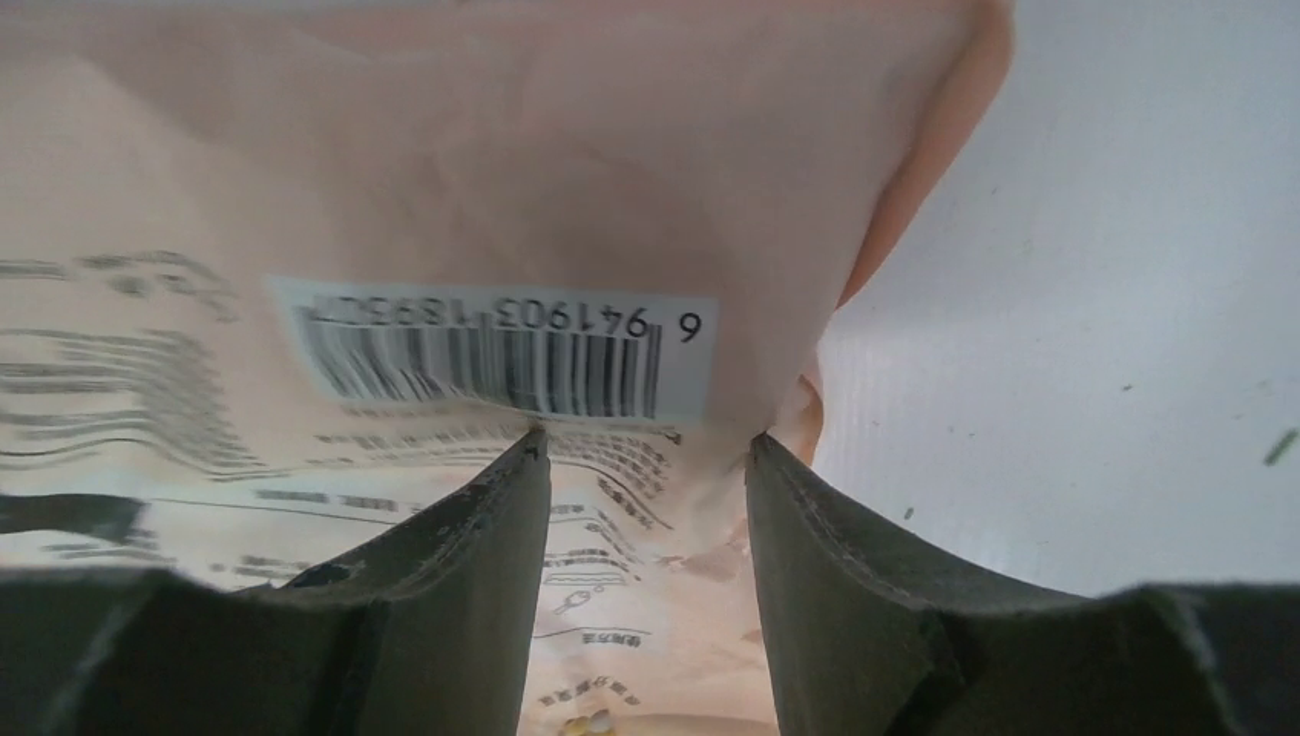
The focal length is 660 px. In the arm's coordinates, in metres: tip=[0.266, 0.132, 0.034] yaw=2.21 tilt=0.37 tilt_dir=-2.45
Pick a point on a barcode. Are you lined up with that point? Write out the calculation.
Barcode: at (575, 374)
Spot straight below the gripper: (648, 443)
Offset right in the image ≈ -0.013 m
Offset up in the image ≈ 0.026 m
Image right, in the arm's axes = (cos(yaw), sin(yaw)) = (cos(2.21), sin(2.21)) = (-0.597, 0.803)
Image up, in the arm's axes = (-sin(yaw), cos(yaw)) = (-0.803, -0.597)
Move = offset right × image right + offset up × image up = -0.013 × (-0.597, 0.803) + 0.026 × (-0.803, -0.597) = (-0.013, -0.026) m
New position = tip + move = (0.266, 0.132) + (-0.013, -0.026) = (0.253, 0.106) m
Distance to move = √((-0.013)² + (-0.026)²) = 0.029 m
Lined up (within 0.02 m)? 0.029 ≥ 0.02, so no
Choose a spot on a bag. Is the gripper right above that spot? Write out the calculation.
Bag: at (403, 233)
Spot straight below the gripper: (648, 443)
Offset right in the image ≈ -0.039 m
Offset up in the image ≈ 0.054 m
Image right, in the arm's axes = (cos(yaw), sin(yaw)) = (cos(2.21), sin(2.21)) = (-0.597, 0.803)
Image up, in the arm's axes = (-sin(yaw), cos(yaw)) = (-0.803, -0.597)
Move = offset right × image right + offset up × image up = -0.039 × (-0.597, 0.803) + 0.054 × (-0.803, -0.597) = (-0.020, -0.064) m
New position = tip + move = (0.266, 0.132) + (-0.020, -0.064) = (0.246, 0.068) m
Distance to move = √((-0.020)² + (-0.064)²) = 0.067 m
Lined up (within 0.02 m)? 0.067 ≥ 0.02, so no
